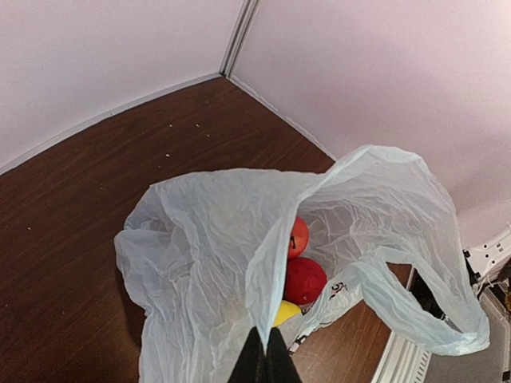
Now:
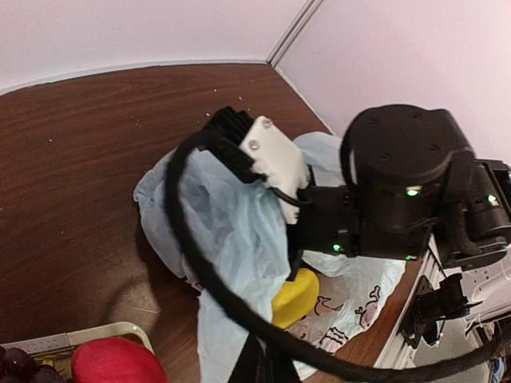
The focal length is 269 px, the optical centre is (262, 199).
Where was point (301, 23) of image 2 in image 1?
[244, 26]
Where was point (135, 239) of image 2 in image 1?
[127, 302]
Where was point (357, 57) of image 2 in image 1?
[307, 48]
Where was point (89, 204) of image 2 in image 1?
[79, 281]
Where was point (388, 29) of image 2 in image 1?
[332, 11]
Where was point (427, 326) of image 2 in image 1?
[432, 304]
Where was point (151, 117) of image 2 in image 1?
[114, 176]
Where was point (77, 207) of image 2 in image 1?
[70, 286]
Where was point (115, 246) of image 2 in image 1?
[111, 313]
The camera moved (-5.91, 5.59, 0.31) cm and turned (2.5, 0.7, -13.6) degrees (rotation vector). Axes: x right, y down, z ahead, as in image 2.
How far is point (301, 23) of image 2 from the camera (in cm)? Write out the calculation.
Same point in image 1: (244, 26)
Lens distortion: too large to triangulate
Depth by eye ≈ 64.8 cm
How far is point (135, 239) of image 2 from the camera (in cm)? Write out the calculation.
Same point in image 1: (127, 302)
Lens distortion: too large to triangulate
Depth by eye ≈ 30.1 cm
